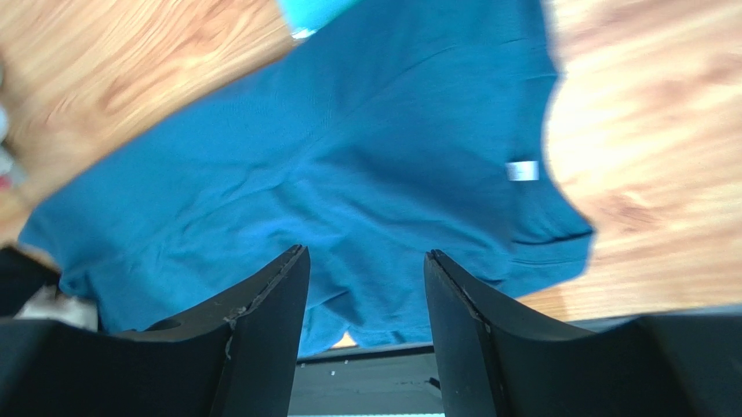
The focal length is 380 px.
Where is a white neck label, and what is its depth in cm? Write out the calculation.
Pixel: (522, 171)
Opposite edges: (507, 171), (538, 171)
Apparent size = 538 − 507 = 31 px
True size ≈ 2.3 cm
Distance from the camera = focal length × true size / apparent size = 380 × 2.3 / 31 = 28.2 cm
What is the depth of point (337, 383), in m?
0.518
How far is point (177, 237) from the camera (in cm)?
42.8
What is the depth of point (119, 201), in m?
0.416
